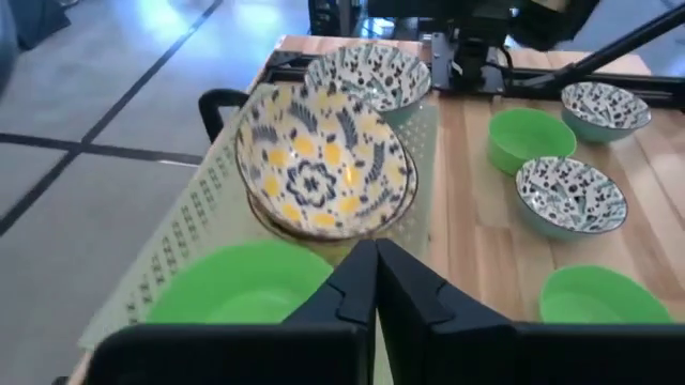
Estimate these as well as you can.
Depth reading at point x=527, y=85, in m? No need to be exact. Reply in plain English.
Depth: 0.6m.

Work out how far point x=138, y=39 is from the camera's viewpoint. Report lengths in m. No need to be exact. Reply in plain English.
It's about 2.6m away.

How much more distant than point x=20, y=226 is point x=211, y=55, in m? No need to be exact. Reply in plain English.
Estimated 0.9m.

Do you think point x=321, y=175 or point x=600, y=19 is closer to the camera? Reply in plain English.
Looks like point x=321, y=175.

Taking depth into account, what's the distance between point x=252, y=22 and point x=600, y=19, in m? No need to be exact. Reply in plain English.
Estimated: 2.6m.

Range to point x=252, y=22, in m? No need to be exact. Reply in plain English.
That's 2.7m.

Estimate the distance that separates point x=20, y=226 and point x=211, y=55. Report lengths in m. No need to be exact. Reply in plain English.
1.5m

